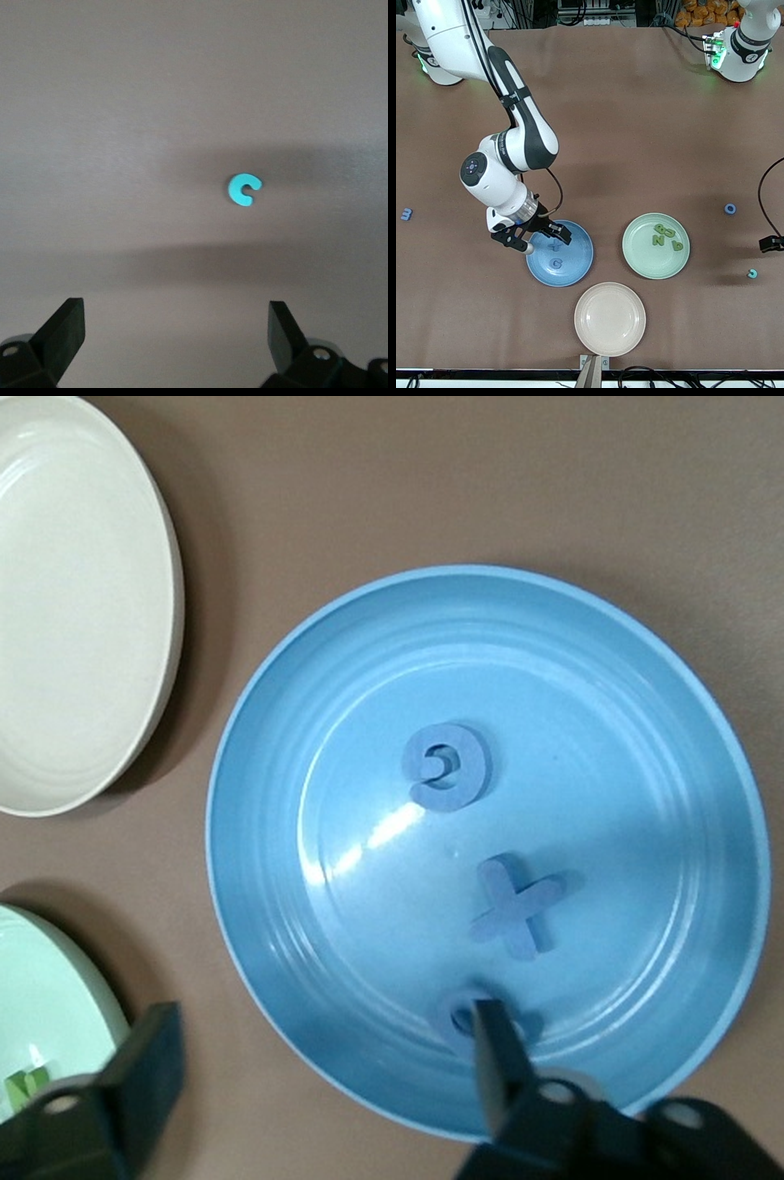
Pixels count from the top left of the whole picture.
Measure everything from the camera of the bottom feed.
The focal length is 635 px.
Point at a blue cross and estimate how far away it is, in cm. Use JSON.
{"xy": [515, 908], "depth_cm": 21.5}
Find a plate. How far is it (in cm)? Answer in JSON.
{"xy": [332, 952], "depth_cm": 25.8}
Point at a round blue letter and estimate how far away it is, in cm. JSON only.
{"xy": [450, 769], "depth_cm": 22.6}
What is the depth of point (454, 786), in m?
0.222
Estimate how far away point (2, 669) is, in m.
0.329
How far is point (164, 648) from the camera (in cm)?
25.9
